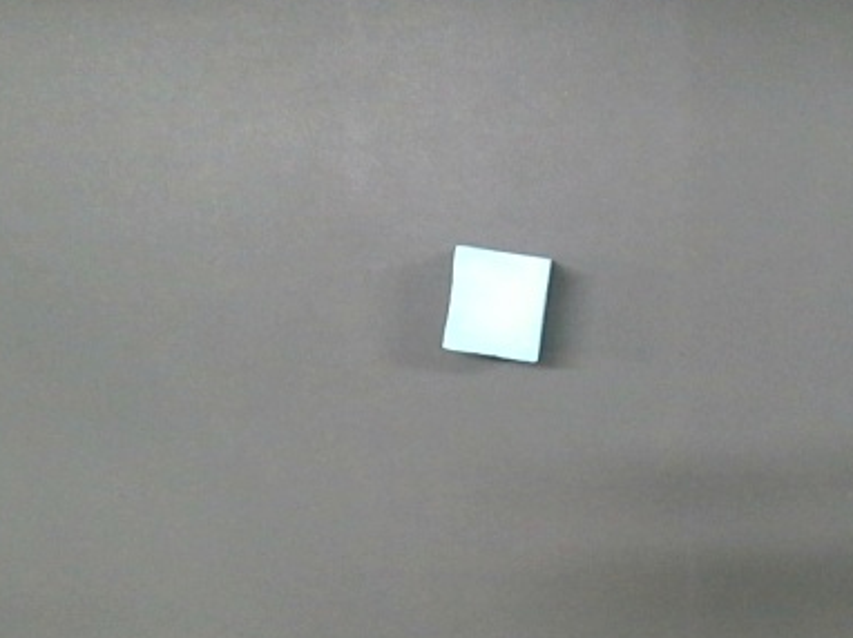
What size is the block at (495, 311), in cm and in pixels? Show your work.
Real span ~ 6.3 cm
Endpoints: (490, 355), (503, 253)
Apparent span = sqrt((503 - 490)**2 + (355 - 253)**2) = 103 px
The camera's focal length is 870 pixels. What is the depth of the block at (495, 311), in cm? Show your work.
Distance = focal length * real span / apparent span = 870 * 6.3 / 103 = 53.2 cm
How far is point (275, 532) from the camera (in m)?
0.601
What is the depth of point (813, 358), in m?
0.575
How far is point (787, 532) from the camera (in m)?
0.596
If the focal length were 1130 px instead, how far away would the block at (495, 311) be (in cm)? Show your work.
Distance = focal length * real span / apparent span = 1130 * 6.3 / 103 = 69.1 cm
